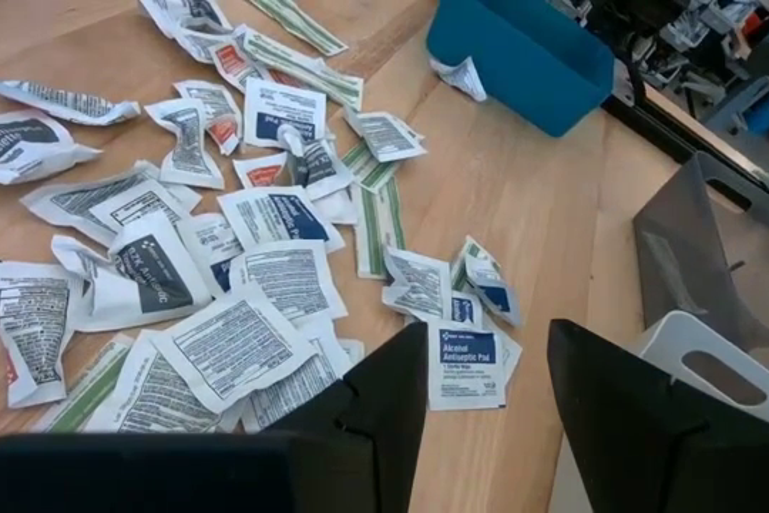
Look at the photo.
If a hook dragged the blue bin at <543, 61> horizontally until it reached the nearer side edge of the picture, would it move right or left?

Right.

To measure how far the white printed packet at <178, 114> is from the gripper, holding the tape's zero end at the white printed packet at <178, 114>, which way would the tape run as seen from the camera, right or left?

Right.

